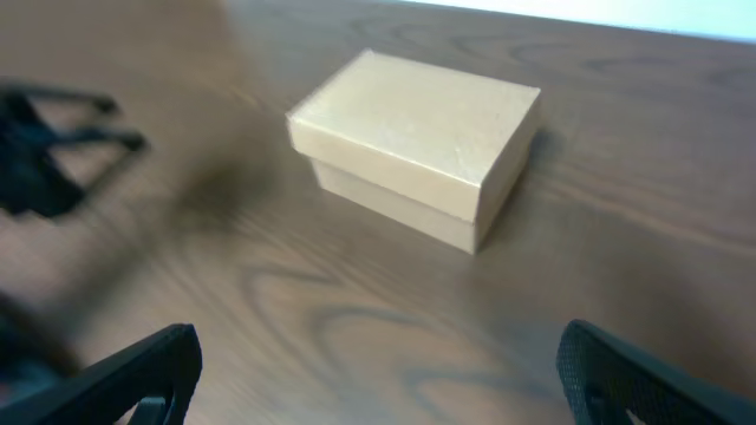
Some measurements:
the box located at (414, 130) depth estimate:
329 mm
the box located at (414, 130) horizontal offset from tool tip:
32 mm to the right
